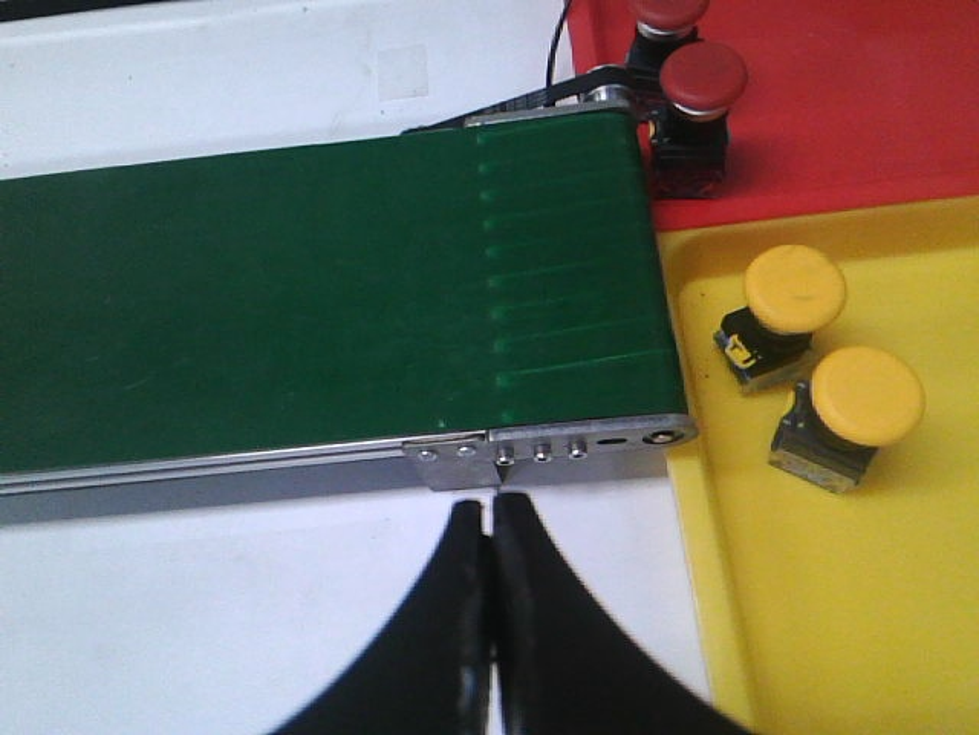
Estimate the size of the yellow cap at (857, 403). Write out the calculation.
True span ≈ 3.7 cm
Endpoints: (832, 429), (900, 361)
Span in pixels = √((900 − 832)² + (429 − 361)²) = 96 px
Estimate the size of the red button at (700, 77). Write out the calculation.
True span ≈ 3.7 cm
Endpoints: (661, 77), (747, 77)
Span in pixels = 747 − 661 = 86 px
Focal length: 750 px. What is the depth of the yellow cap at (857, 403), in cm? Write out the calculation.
Distance from the camera = focal length × true span / span in pixels = 750 × 3.7 / 96 = 28.9 cm
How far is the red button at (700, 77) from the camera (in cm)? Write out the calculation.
Distance from the camera = focal length × true span / span in pixels = 750 × 3.7 / 86 = 32.3 cm
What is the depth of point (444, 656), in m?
0.072
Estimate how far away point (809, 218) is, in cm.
35.3
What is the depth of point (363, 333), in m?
0.312
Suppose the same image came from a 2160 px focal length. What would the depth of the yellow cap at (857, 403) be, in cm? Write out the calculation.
Distance from the camera = focal length × true span / span in pixels = 2160 × 3.7 / 96 = 83.2 cm
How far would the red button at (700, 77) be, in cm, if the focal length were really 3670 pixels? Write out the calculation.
Distance from the camera = focal length × true span / span in pixels = 3670 × 3.7 / 86 = 157.9 cm
